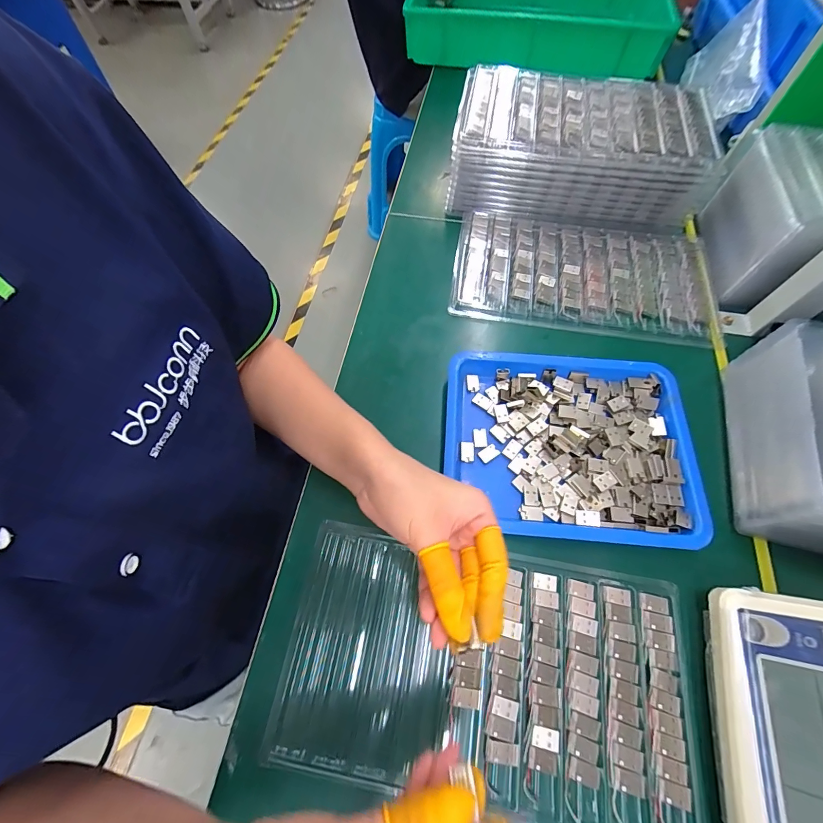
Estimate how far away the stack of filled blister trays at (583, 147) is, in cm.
47.8
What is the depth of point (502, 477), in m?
0.331
